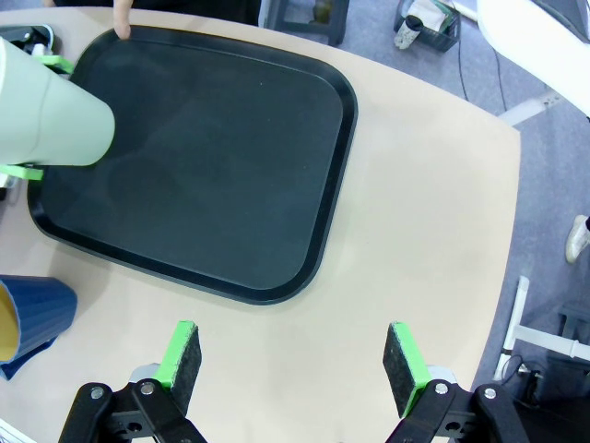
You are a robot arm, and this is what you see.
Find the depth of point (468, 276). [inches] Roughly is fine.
14
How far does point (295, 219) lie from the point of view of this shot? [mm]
333
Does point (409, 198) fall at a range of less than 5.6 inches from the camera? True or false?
False
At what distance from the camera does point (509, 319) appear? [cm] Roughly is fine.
130
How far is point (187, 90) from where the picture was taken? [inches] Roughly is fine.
13
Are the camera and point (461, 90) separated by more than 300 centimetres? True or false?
False
